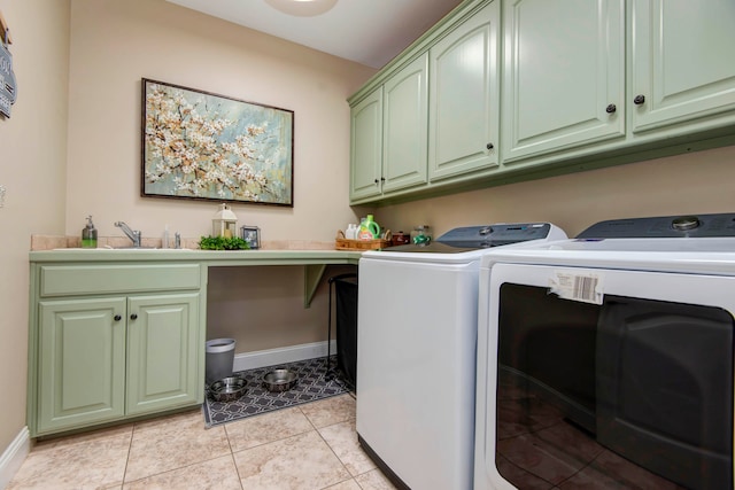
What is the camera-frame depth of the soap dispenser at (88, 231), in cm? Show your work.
Edges: (89, 215), (89, 247)
Actual size across the line of sight ≈ 18.7 cm
Apparent size = 247 - 215 = 32 px
Focal length ≈ 330 px
Depth = focal length * actual size / apparent size = 330 * 18.7 / 32 = 192.8 cm
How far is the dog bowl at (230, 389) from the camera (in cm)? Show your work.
Edges: (209, 394), (248, 384)
Actual size across the line of sight ≈ 25.6 cm
Apparent size = sqrt((248 - 209)^2 + (394 - 384)^2) = 40 px
Depth = focal length * actual size / apparent size = 330 * 25.6 / 40 = 211.2 cm
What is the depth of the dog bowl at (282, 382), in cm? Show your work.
Edges: (262, 380), (297, 380)
Actual size across the line of sight ≈ 23.6 cm
Apparent size = 297 - 262 = 35 px
Depth = focal length * actual size / apparent size = 330 * 23.6 / 35 = 222.5 cm
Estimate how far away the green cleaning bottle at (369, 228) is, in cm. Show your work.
Edges: (369, 214), (369, 240)
Actual size across the line of sight ≈ 20.2 cm
Apparent size = 240 - 214 = 26 px
Depth = focal length * actual size / apparent size = 330 * 20.2 / 26 = 256.4 cm
